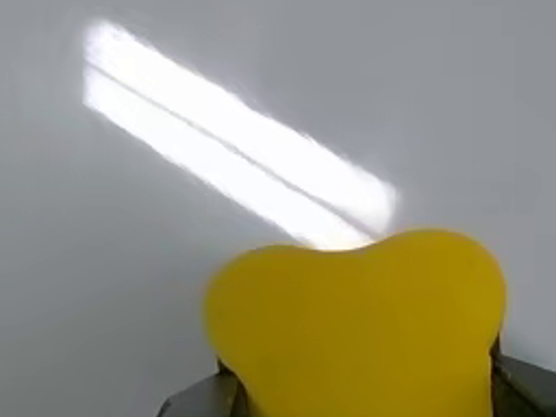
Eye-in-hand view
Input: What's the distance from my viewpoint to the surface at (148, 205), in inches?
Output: 5.5 in
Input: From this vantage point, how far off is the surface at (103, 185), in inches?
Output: 5.5 in
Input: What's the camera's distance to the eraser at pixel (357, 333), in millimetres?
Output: 96 mm
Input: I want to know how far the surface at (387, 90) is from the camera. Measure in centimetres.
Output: 13.8 cm
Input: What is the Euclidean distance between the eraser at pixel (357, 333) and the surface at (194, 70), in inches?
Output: 2.5 in
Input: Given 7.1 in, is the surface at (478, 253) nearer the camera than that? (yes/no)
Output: Yes
